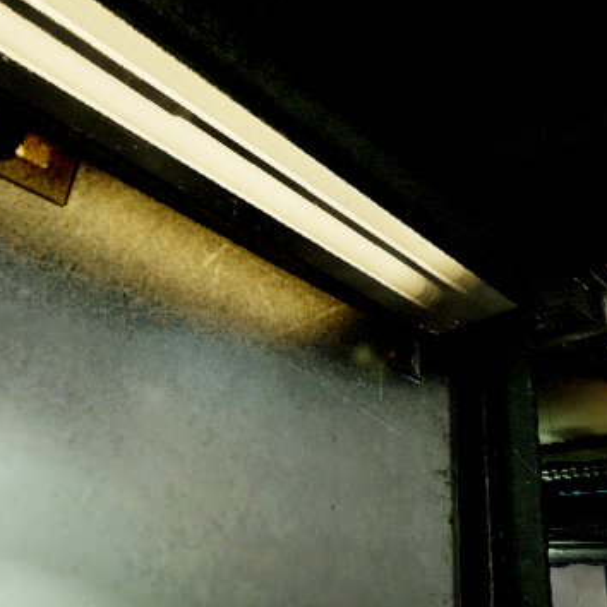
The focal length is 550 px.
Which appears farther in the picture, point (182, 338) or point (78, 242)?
point (182, 338)

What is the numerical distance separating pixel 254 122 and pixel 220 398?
502mm

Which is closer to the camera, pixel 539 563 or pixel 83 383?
pixel 83 383

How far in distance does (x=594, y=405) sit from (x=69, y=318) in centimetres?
330

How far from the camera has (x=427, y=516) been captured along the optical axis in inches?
53.4

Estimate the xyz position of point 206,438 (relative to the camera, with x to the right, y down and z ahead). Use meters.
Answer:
(-0.18, 0.26, 1.00)

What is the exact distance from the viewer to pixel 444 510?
4.63 feet

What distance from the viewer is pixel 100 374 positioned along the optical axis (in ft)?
2.97

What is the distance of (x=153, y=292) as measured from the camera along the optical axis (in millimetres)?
1034

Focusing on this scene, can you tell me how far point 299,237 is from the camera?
1.28 m

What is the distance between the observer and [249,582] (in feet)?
3.14

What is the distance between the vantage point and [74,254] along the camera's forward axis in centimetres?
95

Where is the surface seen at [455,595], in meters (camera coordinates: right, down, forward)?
(0.38, 0.74, 1.33)

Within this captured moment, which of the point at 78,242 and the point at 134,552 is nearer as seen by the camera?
the point at 134,552

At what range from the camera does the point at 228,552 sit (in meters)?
0.95

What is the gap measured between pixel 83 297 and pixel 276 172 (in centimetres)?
47

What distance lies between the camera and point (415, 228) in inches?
44.3

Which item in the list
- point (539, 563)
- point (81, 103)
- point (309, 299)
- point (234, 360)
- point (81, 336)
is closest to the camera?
point (81, 336)

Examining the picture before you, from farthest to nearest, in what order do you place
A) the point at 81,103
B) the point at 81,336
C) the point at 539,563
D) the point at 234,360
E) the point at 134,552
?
the point at 539,563 > the point at 234,360 > the point at 81,103 > the point at 81,336 > the point at 134,552

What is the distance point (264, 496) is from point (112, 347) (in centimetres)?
41

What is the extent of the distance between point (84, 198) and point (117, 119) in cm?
15

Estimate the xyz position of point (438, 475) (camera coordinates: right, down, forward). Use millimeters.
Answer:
(356, 464, 1438)

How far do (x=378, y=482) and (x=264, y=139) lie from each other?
0.80 meters
